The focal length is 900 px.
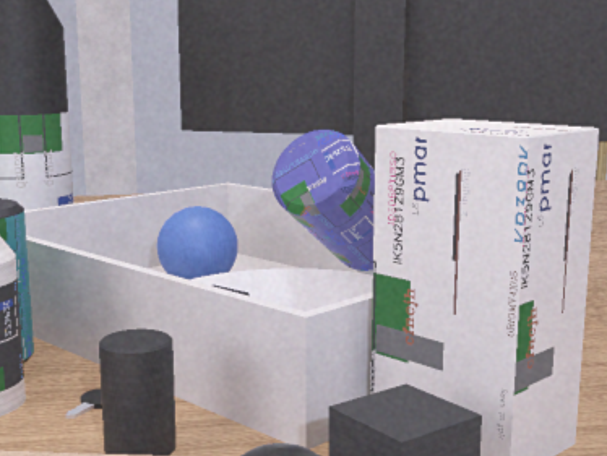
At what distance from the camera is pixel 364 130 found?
1005 millimetres

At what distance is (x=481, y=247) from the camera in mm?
439

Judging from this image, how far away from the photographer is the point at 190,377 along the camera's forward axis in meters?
0.544

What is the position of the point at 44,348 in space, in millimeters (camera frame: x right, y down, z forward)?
(-189, 87, 648)

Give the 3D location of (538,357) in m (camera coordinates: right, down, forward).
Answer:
(0.116, 0.065, 0.448)

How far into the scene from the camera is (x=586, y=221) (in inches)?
18.22

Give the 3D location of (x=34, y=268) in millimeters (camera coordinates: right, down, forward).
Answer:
(-198, 30, 658)

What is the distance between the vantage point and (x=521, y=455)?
0.450 metres

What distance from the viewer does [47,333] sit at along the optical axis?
2.161 feet

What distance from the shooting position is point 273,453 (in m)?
0.349

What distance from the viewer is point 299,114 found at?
3.452 feet

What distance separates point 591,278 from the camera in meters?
0.855
